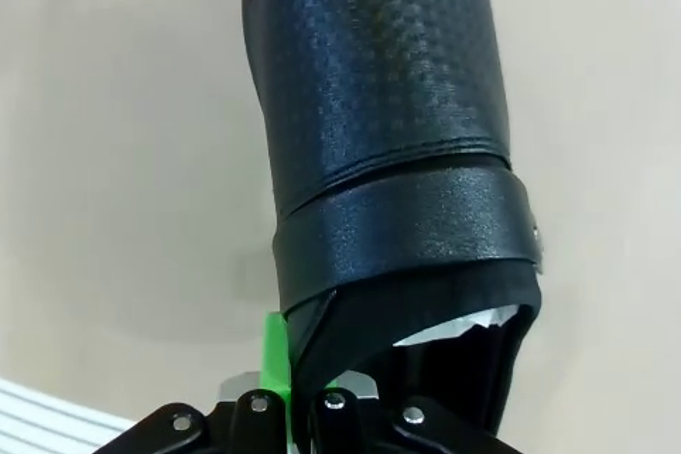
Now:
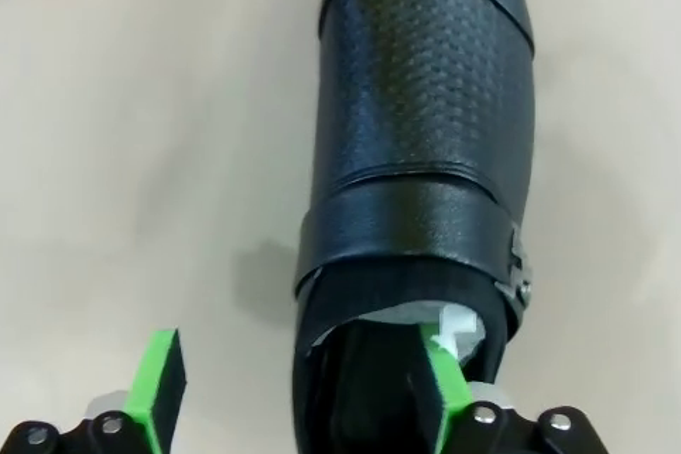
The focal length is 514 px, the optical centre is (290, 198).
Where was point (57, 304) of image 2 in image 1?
out of view
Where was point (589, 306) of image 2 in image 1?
hidden
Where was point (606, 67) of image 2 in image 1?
hidden
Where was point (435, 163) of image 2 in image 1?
moved
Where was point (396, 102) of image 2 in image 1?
moved
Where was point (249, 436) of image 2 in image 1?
[52, 275]
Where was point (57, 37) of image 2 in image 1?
out of view
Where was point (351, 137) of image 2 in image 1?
moved
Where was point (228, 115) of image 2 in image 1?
out of view
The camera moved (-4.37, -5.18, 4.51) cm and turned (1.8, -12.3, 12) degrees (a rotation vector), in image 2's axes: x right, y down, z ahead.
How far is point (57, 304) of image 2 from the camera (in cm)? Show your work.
Same point in image 1: out of view, so can't triangulate
Estimated depth ≈ 26.6 cm
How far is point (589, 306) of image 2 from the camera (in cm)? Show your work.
Same point in image 1: hidden, so can't triangulate
Estimated depth ≈ 21.1 cm
